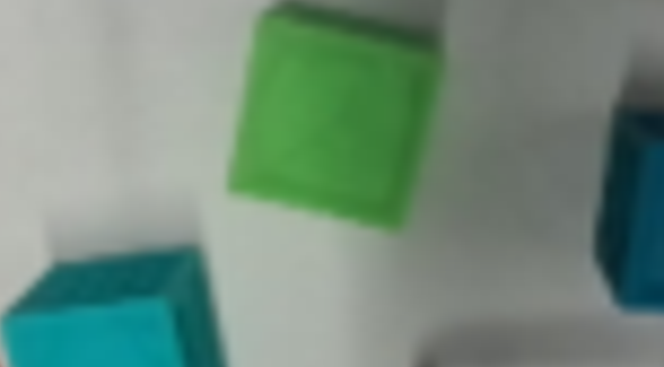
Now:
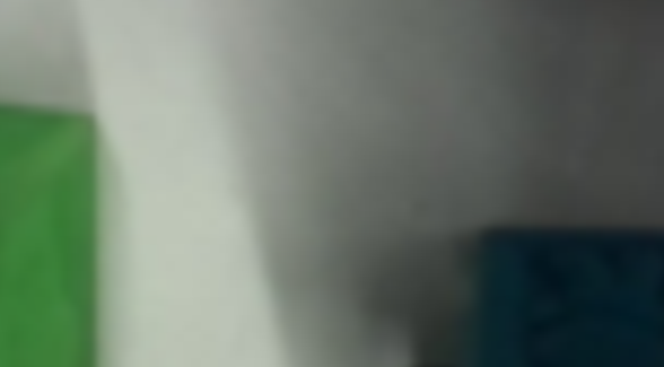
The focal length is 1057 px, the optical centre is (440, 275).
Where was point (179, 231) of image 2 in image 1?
[468, 95]
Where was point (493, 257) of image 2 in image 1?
[611, 113]
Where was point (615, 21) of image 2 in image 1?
out of view
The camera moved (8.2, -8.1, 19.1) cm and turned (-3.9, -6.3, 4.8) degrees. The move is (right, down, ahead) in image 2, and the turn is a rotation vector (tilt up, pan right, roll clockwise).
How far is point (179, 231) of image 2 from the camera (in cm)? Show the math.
In image 1: (468, 95)
Lens distortion: small
Corrected for the turn = (468, 95) rotated by (3.9, 6.3, -4.8) degrees = (568, 11)
Disparity in x = 568 - 179 = 389 px
Pixels from centre = 568 - 440 = 128 px
Depth = (focal length * move right - pixels from centre * move ahead) / disparity = (1057 * 8.2 - 128 * 19.1) / 389 = (8667.4 - 2444.8) / 389 = 6222.6 / 389 = 16.0 cm
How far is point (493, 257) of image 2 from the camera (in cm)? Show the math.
In image 1: (611, 113)
Lens distortion: small
Corrected for the turn = (611, 113) rotated by (3.9, 6.3, -4.8) degrees = (718, 14)
Disparity in y = 14 - 257 = -243 px
Pixels from centre = 14 - 275 = -261 px
Depth = (focal length * move down - pixels from centre * move ahead) / disparity = (1057 * (-8.1) - (-261) * 19.1) / (-243) = (-8561.7 - (-4985.1)) / (-243) = -3576.6 / (-243) = 14.7 cm
